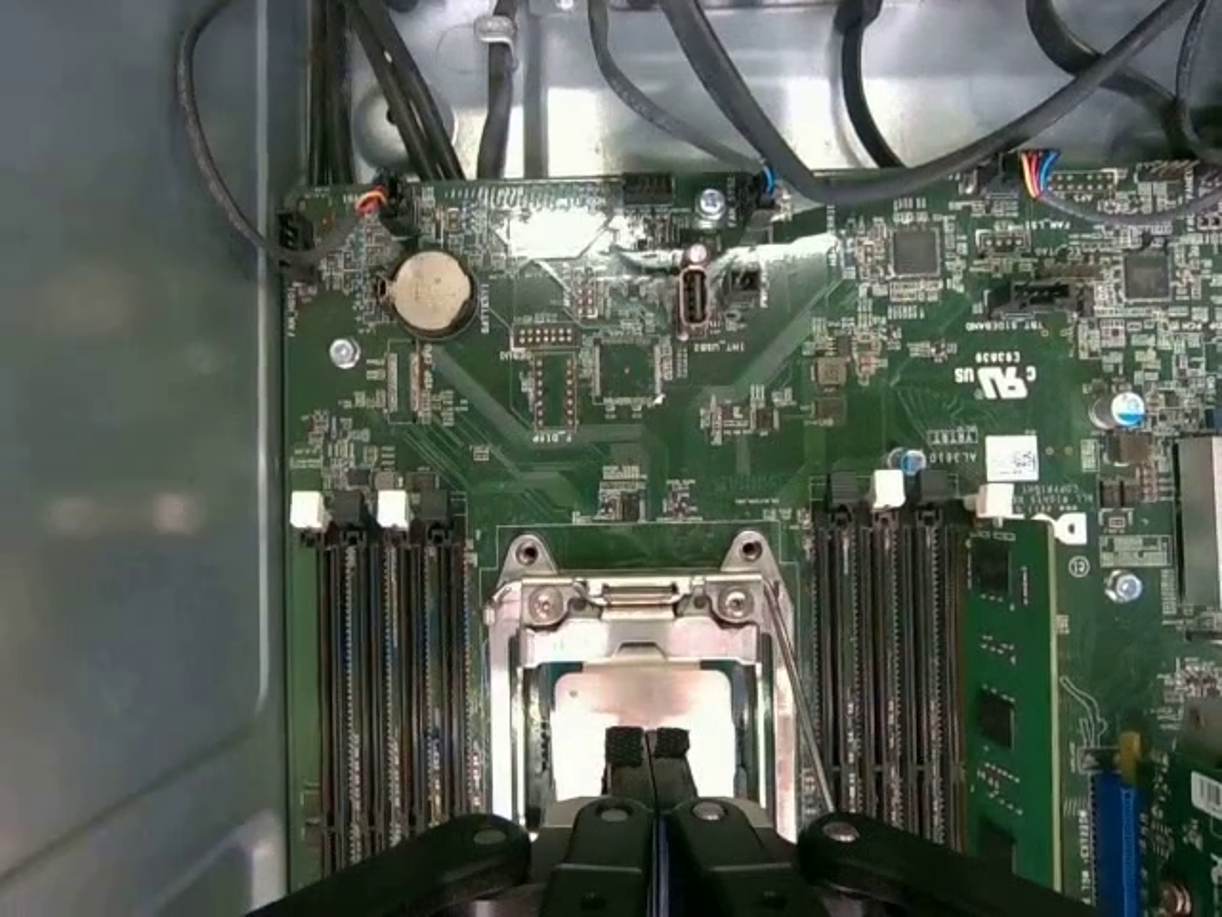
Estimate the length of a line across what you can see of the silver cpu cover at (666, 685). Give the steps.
True span ≈ 7.4 cm
Endpoints: (491, 690), (791, 683)
Span in pixels = √((791 − 491)² + (690 − 683)²) = 300 px
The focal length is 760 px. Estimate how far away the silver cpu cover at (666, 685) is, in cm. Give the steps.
Distance from the camera = focal length × true span ÷ span in pixels = 760 × 7.4 ÷ 300 = 18.7 cm
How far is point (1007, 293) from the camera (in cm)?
18.8
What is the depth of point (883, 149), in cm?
19.5
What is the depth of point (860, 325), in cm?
19.1
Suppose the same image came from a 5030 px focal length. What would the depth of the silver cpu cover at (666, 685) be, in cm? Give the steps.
Distance from the camera = focal length × true span ÷ span in pixels = 5030 × 7.4 ÷ 300 = 124.1 cm
